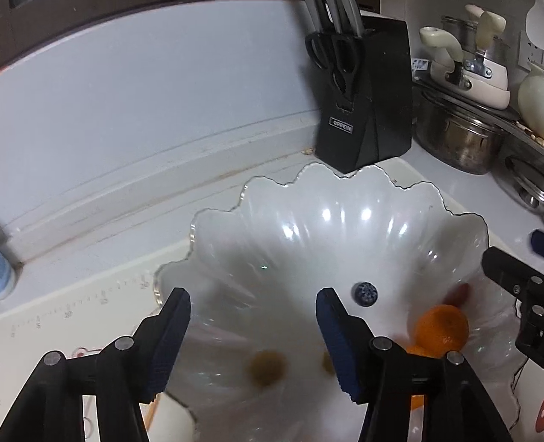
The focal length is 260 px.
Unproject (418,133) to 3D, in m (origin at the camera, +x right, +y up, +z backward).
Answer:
(0.303, 0.179, -0.460)

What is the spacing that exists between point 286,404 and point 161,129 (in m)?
0.325

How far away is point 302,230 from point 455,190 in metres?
0.299

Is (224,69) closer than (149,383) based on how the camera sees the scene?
No

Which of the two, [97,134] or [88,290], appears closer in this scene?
[88,290]

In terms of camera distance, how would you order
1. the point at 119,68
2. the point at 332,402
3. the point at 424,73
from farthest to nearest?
1. the point at 424,73
2. the point at 119,68
3. the point at 332,402

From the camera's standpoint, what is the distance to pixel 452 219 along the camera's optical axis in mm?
214

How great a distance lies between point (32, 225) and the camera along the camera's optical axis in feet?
0.806

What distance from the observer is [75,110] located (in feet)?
0.722

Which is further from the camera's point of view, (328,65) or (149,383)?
(328,65)

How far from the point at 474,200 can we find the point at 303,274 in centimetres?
32.7

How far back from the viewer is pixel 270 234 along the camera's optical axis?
24.1cm

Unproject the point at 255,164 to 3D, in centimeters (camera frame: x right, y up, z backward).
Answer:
(-2.5, 8.6, -39.3)

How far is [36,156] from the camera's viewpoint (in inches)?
8.47

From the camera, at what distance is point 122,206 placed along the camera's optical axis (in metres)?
0.310

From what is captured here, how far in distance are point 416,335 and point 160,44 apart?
1.254ft

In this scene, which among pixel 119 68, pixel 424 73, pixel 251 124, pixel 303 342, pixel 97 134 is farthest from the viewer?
pixel 424 73

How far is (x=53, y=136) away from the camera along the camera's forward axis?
0.715ft

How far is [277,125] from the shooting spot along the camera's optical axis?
15.25 inches

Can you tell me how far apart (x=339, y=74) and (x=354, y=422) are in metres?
0.364

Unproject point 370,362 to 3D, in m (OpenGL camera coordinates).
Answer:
(0.032, -0.045, -0.071)

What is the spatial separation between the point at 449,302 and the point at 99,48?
0.440 m

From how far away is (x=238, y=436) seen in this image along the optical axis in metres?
0.108
